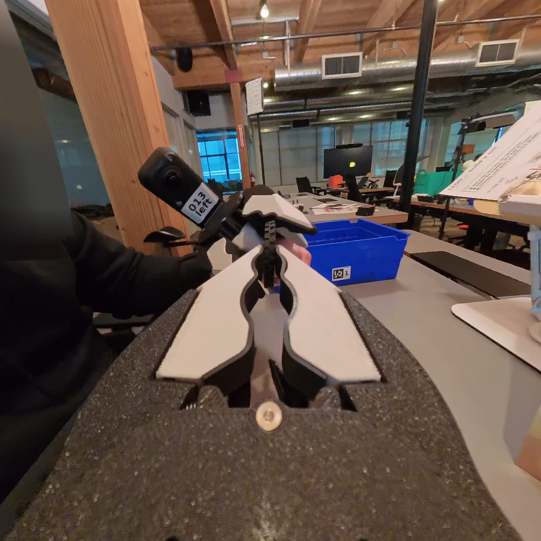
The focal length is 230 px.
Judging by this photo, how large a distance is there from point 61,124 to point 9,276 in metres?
3.918

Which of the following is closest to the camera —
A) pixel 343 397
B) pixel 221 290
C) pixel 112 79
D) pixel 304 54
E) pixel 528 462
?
pixel 343 397

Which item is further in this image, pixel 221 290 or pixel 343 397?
pixel 221 290

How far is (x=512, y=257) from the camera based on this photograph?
1895 millimetres

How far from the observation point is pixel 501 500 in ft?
0.537

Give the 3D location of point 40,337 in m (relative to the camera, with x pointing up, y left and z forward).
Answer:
(-0.074, 0.253, 0.250)

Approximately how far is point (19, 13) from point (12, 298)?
3177 millimetres

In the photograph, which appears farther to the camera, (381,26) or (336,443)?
(381,26)

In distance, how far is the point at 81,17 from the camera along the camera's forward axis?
1.884 ft

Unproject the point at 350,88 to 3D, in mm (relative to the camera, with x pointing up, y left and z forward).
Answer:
(3873, -1708, 4819)

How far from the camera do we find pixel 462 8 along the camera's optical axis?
3531 mm

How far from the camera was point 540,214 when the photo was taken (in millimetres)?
271

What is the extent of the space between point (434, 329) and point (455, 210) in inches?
85.42

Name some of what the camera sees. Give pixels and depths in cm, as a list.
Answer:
- matching sticker (200,204): 25.6 cm
- propped sheet (503,164): 36.8 cm
- blue bin (366,248): 45.4 cm
- square-code label (341,273): 47.6 cm

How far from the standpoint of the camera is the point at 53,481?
4.4 centimetres

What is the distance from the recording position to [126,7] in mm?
606

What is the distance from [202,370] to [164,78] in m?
5.636

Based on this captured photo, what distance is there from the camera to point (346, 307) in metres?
0.087
